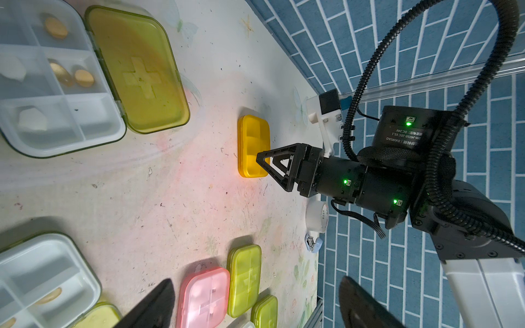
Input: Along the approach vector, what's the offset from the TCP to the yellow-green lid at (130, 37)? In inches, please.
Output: 6 in
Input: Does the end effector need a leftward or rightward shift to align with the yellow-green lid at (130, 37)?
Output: left
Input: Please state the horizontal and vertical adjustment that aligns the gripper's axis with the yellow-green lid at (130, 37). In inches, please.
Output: left by 5 in, up by 5 in
